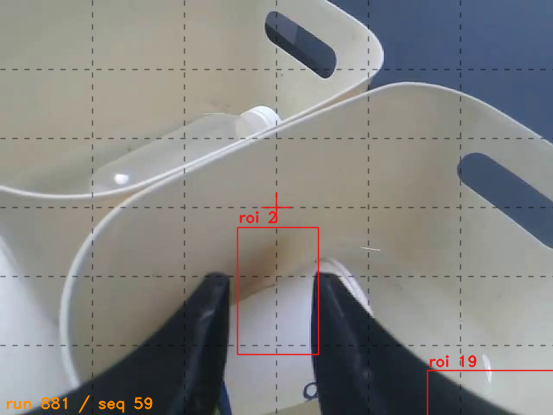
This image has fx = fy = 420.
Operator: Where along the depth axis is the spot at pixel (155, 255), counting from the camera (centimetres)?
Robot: 18.3
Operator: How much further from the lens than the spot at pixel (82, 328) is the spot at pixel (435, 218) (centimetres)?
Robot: 16.5
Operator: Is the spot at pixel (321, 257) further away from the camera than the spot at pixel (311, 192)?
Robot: Yes.
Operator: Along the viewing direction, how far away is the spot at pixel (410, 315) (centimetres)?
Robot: 29.8
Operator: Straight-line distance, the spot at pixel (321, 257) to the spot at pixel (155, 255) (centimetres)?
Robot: 15.9
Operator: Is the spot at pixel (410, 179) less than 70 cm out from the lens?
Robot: Yes.
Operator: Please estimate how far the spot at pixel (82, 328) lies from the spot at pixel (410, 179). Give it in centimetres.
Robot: 22.5
